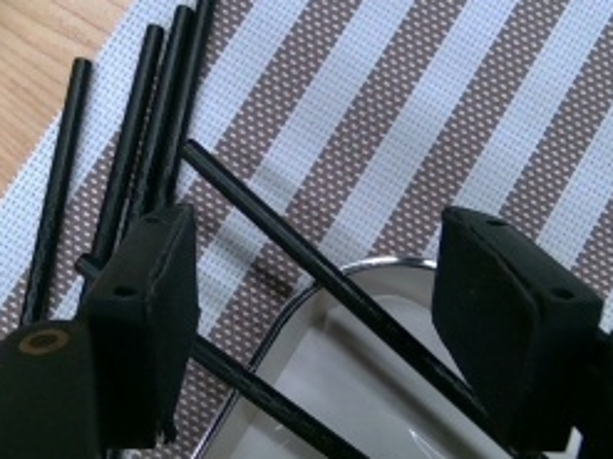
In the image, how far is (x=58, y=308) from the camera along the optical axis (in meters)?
0.12

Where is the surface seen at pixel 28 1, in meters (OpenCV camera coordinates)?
(-0.070, -0.057, 0.130)

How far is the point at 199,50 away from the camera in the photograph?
13.0 cm

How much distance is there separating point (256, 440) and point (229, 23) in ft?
0.33

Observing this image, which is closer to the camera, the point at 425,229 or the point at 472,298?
the point at 472,298

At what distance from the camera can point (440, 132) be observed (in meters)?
0.14

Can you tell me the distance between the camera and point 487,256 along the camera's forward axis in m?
0.08

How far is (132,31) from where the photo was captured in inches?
5.17

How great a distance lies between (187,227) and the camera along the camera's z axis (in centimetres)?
9.3

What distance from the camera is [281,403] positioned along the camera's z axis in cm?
12.3

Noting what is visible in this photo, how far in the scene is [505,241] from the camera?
86 mm

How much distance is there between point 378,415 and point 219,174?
6.9cm

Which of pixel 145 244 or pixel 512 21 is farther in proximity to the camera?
pixel 512 21

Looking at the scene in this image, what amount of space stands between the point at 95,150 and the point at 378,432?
3.79 inches

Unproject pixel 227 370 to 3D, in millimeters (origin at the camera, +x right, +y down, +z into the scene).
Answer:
(-18, 32, 122)

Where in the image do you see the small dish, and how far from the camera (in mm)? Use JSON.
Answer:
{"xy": [363, 390], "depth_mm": 129}

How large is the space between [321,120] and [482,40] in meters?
0.05

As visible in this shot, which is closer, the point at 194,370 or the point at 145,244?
the point at 145,244
